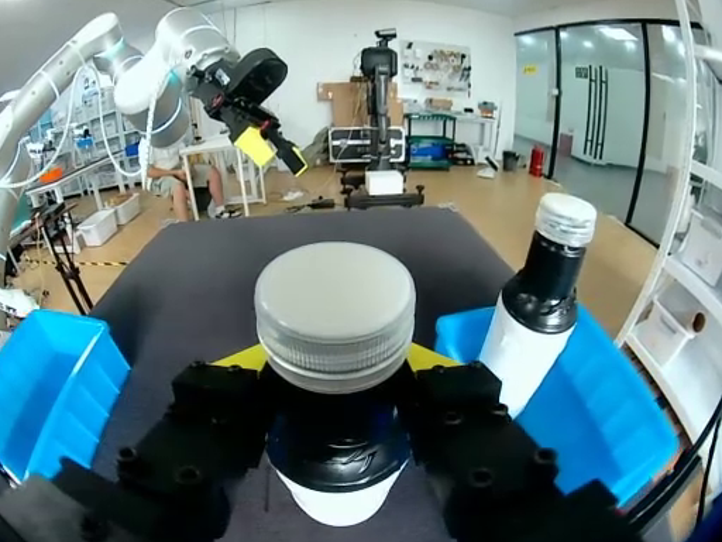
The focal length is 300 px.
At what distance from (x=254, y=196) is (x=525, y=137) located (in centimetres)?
406.9

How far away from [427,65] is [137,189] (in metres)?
4.704

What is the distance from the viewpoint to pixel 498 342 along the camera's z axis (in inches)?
7.70

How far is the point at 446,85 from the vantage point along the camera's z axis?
12.125 feet

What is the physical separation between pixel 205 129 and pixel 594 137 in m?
5.297

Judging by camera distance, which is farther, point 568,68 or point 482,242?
point 568,68

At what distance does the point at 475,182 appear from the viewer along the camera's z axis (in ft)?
10.925

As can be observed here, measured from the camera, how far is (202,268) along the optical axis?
447 mm

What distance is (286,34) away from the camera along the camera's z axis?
308.0 cm

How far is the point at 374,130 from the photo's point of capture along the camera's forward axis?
229.0 cm

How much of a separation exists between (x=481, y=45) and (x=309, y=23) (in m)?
2.625

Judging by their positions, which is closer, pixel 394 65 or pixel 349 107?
pixel 394 65

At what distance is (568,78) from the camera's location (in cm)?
255.9

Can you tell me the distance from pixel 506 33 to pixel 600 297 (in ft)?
14.114

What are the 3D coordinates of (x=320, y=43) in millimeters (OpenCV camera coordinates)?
(-538, -3122, 3212)

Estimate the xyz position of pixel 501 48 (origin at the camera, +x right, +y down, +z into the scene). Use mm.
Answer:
(2283, -3397, 3332)

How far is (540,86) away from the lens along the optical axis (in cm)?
314.5

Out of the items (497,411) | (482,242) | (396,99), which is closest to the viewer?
(497,411)

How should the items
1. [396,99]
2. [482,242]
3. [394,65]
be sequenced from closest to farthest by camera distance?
[482,242]
[394,65]
[396,99]

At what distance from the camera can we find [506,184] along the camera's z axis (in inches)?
129.18

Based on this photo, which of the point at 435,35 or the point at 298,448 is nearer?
the point at 298,448

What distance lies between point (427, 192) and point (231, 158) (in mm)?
2338

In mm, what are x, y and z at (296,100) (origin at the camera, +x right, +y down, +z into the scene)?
(-900, -2375, 3639)
